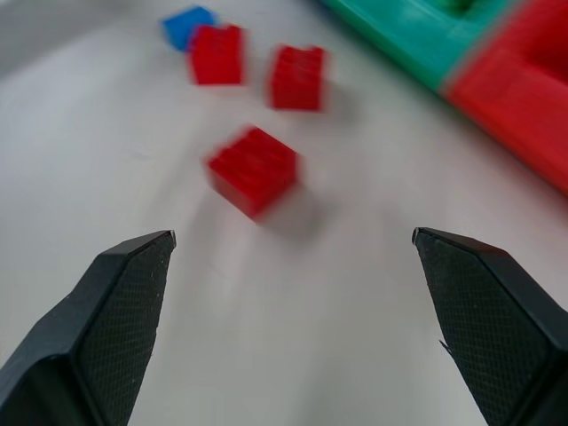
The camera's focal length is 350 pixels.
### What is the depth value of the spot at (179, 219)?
17.6 cm.

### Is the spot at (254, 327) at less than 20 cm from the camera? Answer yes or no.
Yes.

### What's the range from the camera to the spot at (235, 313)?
14.7 cm.

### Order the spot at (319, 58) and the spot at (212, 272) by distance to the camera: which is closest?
The spot at (212, 272).

